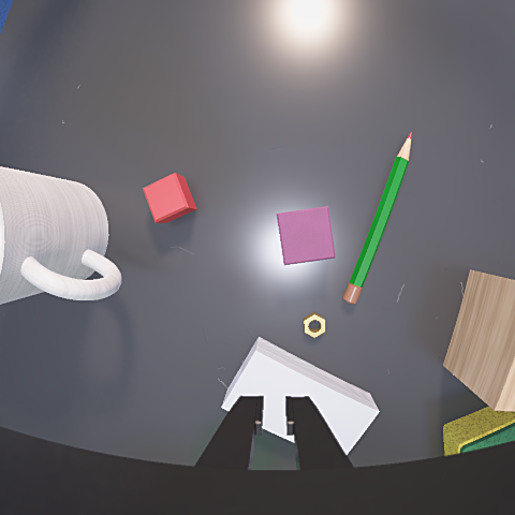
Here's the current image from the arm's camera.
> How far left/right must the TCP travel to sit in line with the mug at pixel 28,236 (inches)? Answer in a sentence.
The lateral move that lines the hand up with the mug at pixel 28,236 is 4.5 inches left.
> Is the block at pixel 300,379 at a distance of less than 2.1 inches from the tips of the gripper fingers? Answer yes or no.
No
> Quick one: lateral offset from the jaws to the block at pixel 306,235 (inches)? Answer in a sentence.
The lateral move that lines the hand up with the block at pixel 306,235 is 0.7 inches right.
